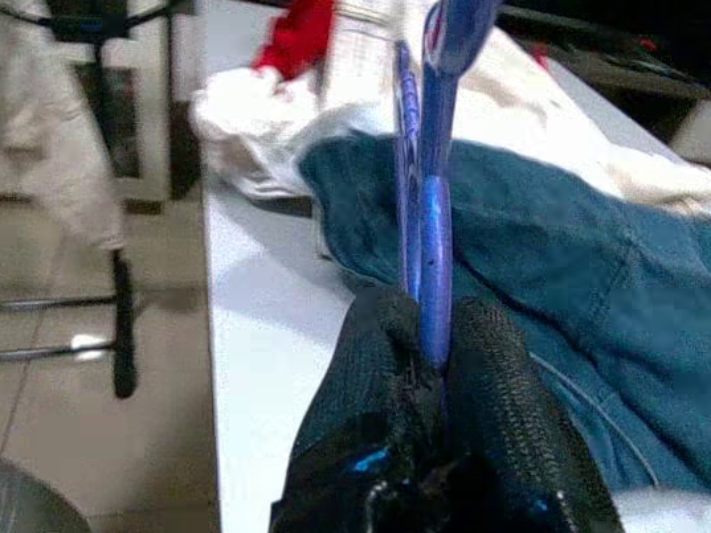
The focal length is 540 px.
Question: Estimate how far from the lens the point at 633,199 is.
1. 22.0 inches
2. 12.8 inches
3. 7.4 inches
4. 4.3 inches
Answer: 1

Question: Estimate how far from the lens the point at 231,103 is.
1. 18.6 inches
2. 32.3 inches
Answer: 1

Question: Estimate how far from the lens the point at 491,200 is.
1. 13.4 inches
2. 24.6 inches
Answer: 1

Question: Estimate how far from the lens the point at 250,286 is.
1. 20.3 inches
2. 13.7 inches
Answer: 2

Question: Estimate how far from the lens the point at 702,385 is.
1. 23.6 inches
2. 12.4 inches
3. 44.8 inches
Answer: 2

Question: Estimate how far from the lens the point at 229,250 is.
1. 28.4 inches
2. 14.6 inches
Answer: 2

